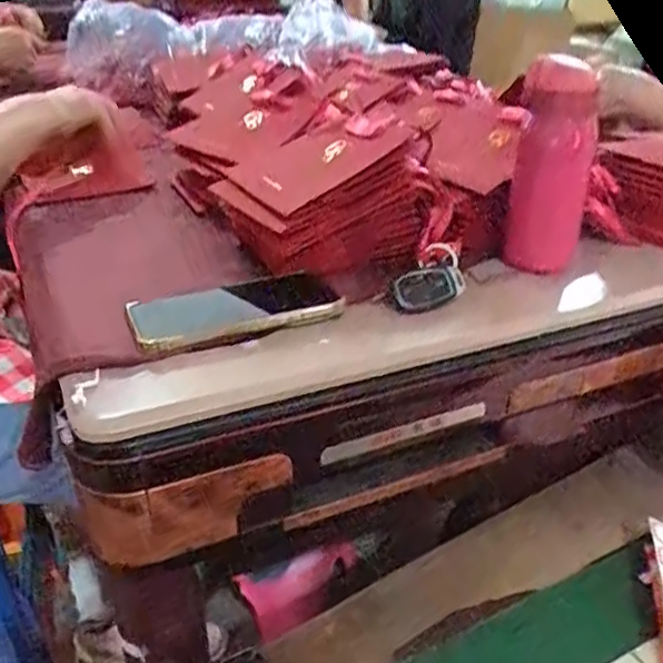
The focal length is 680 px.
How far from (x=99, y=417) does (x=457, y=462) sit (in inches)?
11.28

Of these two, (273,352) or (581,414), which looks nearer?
(273,352)

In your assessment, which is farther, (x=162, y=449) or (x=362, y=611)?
(x=362, y=611)

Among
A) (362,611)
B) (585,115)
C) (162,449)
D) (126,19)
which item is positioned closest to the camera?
(162,449)

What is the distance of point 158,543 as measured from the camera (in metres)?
0.469

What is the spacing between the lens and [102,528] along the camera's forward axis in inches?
17.69

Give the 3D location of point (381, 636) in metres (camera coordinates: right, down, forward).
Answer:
(0.043, 0.265, 0.589)

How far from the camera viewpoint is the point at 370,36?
3.919 feet

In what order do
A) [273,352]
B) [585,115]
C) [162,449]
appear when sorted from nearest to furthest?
[162,449]
[273,352]
[585,115]

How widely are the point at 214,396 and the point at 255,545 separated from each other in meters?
0.666

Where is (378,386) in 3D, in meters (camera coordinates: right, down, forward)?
(0.035, 0.040, 0.498)

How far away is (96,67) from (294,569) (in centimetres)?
85.7

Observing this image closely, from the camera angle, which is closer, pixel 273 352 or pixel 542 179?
pixel 273 352

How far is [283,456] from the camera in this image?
1.573 ft

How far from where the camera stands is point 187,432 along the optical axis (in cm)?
44.9

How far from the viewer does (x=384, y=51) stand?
1143 mm

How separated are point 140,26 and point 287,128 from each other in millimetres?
442

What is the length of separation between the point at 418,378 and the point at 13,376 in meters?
0.457

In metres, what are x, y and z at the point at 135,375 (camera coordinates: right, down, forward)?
(-0.134, 0.030, 0.465)

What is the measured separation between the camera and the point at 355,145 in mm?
649

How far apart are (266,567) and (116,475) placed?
68.4 centimetres

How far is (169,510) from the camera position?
46.0 cm

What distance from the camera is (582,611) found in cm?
60.4
